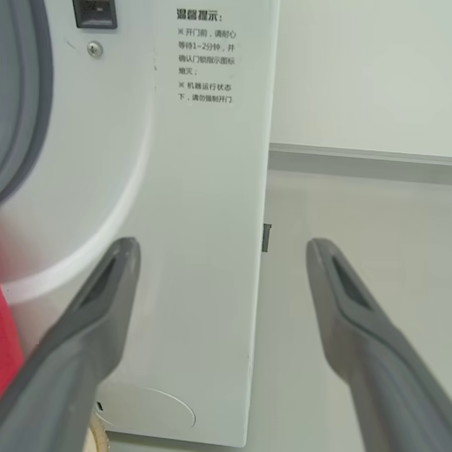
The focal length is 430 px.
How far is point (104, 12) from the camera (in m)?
0.213
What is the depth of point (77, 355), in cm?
6.8
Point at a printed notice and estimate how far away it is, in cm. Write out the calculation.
Location: (208, 48)
Opposite edges: (206, 9), (208, 104)
Size in pixels = √((208 − 206)² + (104 − 9)²) = 95 px
True size ≈ 4.4 cm
Depth = focal length × true size ÷ size in pixels = 430 × 4.4 ÷ 95 = 19.9 cm
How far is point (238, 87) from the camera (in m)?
0.211
